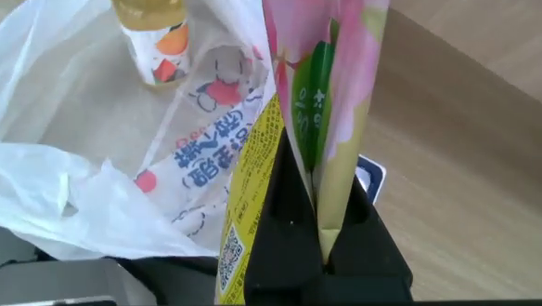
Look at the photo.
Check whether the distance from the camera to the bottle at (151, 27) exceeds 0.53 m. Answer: No
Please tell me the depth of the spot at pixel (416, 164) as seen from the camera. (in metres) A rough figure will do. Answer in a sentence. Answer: Measured from the camera, the spot at pixel (416, 164) is 0.46 m away.
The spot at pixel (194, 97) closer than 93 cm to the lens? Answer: Yes
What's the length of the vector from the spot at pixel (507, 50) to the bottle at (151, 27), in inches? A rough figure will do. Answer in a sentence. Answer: The vector from the spot at pixel (507, 50) to the bottle at (151, 27) has a length of 23 in.
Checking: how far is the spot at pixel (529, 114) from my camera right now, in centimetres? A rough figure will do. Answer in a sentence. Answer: From the viewpoint of this photo, the spot at pixel (529, 114) is 55 cm away.
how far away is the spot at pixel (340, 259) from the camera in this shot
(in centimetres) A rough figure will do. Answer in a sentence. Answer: The spot at pixel (340, 259) is at a depth of 7 cm.
